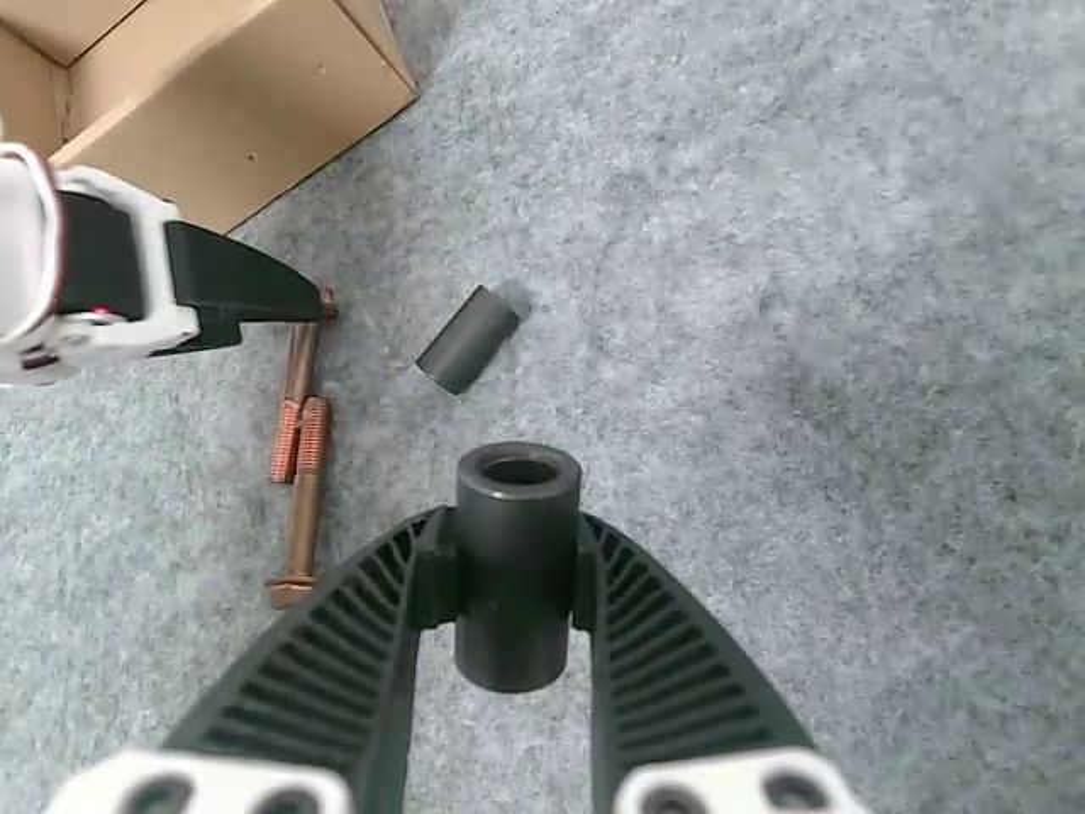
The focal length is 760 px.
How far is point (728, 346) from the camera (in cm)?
22.8
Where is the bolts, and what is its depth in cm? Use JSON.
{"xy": [302, 445], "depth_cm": 26.8}
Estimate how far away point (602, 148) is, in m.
0.267
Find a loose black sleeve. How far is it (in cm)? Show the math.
Location: (467, 340)
Edges: (435, 382), (503, 302)
Apparent size = √((503 - 435)² + (382 - 302)²) = 105 px
Physical size ≈ 3.4 cm
Depth = focal length · physical size / apparent size = 760 · 3.4 / 105 = 24.6 cm
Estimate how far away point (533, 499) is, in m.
0.111
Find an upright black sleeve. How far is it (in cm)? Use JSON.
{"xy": [517, 585], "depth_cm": 11.6}
